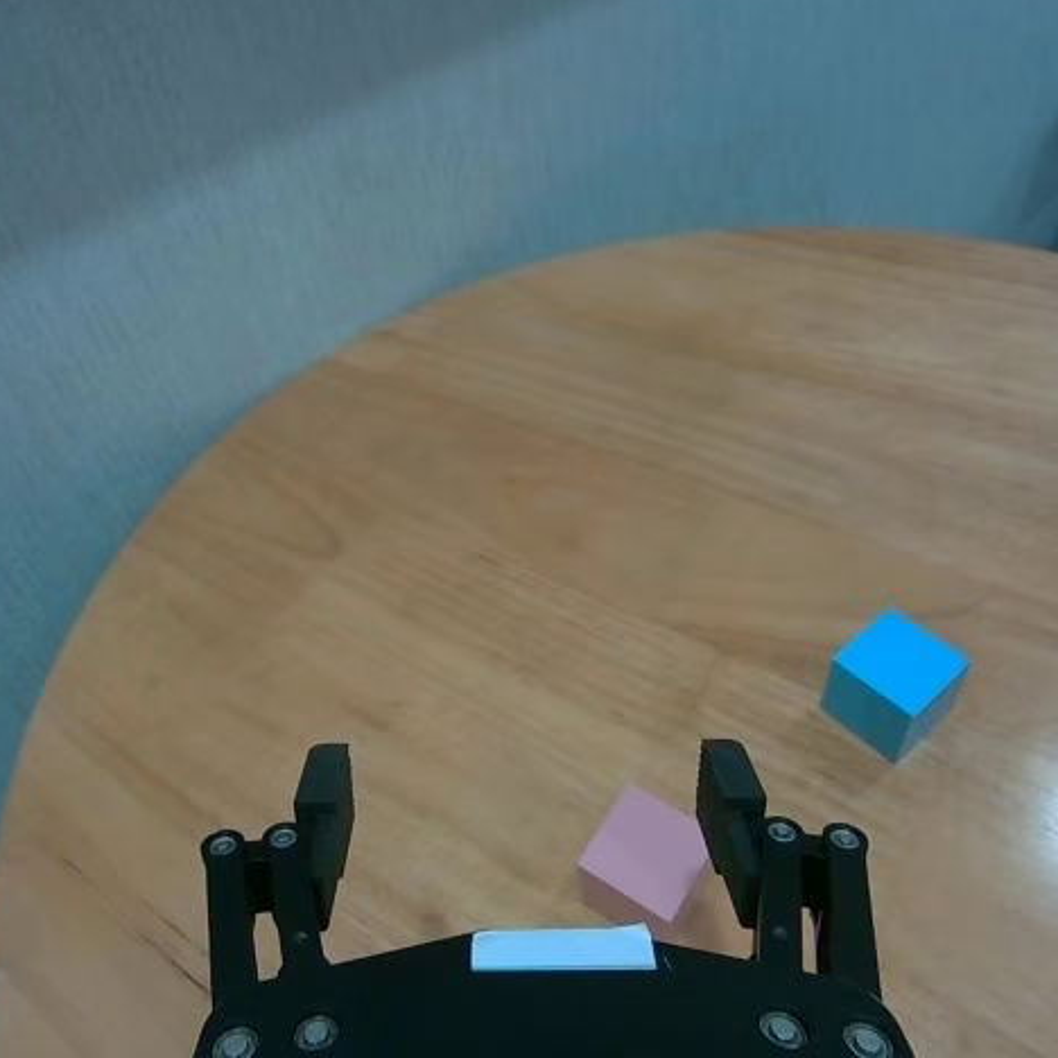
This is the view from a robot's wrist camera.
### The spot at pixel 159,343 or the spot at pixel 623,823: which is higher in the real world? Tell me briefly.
It's the spot at pixel 159,343.

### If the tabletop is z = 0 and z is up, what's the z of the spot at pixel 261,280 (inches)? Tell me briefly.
Its height is 2.3 inches.

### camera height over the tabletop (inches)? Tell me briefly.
The camera is at 11.2 inches.

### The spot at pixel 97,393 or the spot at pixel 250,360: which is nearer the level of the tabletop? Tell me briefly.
It's the spot at pixel 250,360.

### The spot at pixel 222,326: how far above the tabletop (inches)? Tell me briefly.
It's 1.9 inches up.

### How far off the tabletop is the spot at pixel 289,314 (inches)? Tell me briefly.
Its height is 1.3 inches.

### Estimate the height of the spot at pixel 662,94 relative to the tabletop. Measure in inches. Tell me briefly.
It's 1.6 inches up.

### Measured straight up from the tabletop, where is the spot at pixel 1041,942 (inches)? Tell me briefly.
It's 0.0 inches up.

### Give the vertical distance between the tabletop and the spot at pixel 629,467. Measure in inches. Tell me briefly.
It's 0.0 inches up.

